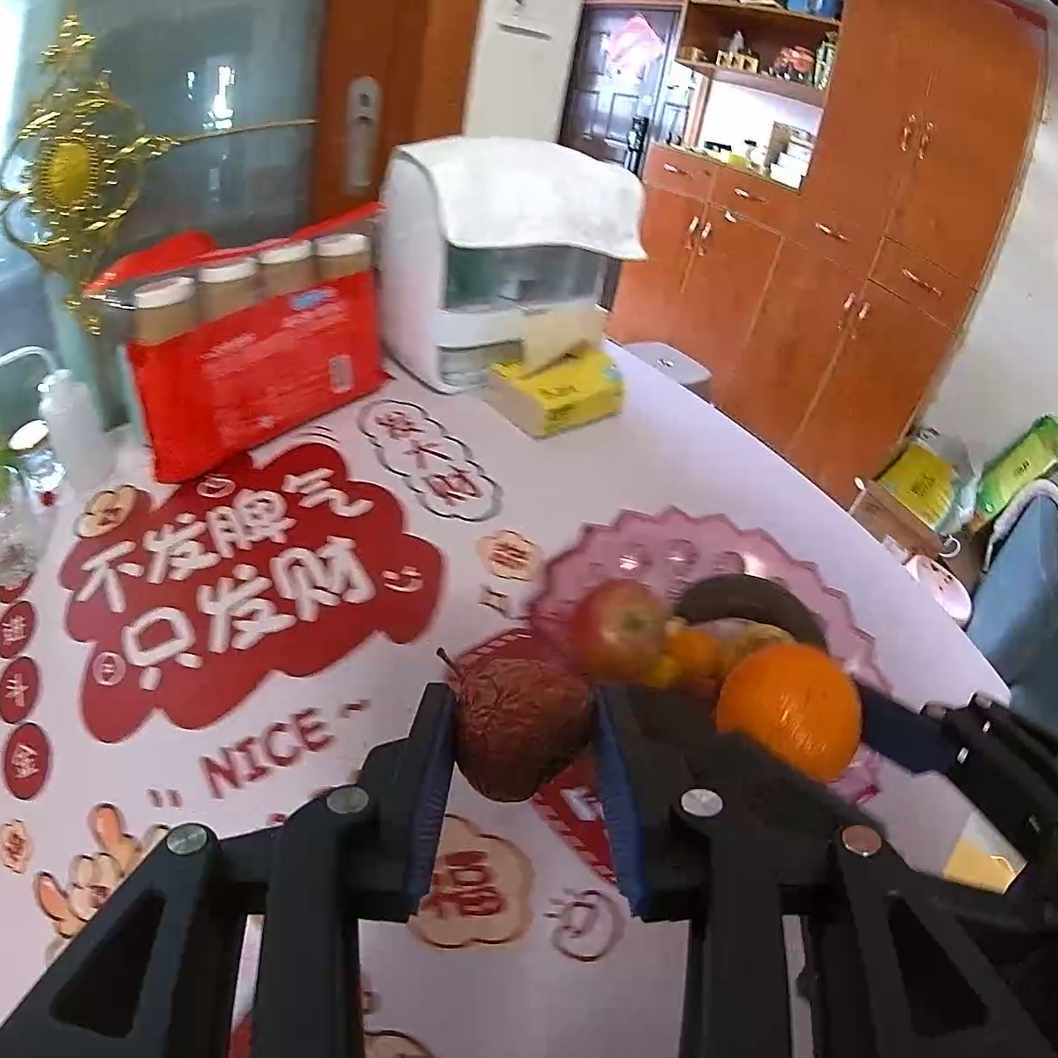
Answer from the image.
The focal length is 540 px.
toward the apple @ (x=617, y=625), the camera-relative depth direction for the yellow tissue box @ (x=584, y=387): closer
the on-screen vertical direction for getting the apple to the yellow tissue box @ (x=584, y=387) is up
